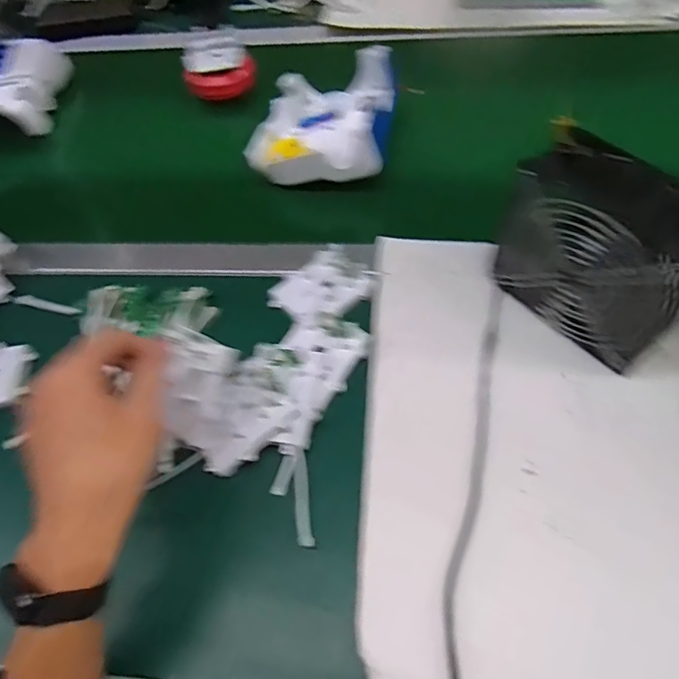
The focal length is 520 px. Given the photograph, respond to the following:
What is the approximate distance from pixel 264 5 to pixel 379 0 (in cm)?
17.8

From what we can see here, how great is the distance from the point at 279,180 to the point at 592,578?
47.1 centimetres

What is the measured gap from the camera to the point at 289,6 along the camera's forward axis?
0.803 meters

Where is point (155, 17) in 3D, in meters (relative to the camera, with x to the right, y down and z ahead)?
(-0.291, -0.511, 0.823)

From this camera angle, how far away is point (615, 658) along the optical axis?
1.141ft

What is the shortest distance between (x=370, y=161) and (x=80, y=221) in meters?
0.560

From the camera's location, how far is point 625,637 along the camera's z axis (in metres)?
0.350

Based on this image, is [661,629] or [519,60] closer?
[661,629]

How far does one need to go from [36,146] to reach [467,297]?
0.650 m

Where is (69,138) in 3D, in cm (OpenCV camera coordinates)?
(-40.8, -30.3, 78.4)

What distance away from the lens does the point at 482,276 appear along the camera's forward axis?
47.6 centimetres

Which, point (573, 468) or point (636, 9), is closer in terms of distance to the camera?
point (573, 468)

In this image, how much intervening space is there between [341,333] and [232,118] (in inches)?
25.24

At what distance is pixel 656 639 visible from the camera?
34.1 cm

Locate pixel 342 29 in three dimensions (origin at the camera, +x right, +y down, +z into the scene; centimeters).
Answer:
(0.5, -46.1, 77.3)

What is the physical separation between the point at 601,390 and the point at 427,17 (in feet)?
2.115

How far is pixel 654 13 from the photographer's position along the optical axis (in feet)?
2.284

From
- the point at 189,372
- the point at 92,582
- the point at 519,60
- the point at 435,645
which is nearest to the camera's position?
the point at 92,582

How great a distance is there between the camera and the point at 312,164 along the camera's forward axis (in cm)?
55.2

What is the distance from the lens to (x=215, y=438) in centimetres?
40.3

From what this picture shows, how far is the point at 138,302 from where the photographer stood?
516 millimetres

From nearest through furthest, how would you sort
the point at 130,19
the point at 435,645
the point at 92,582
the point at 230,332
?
the point at 92,582, the point at 435,645, the point at 230,332, the point at 130,19

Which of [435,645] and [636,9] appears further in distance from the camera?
[636,9]
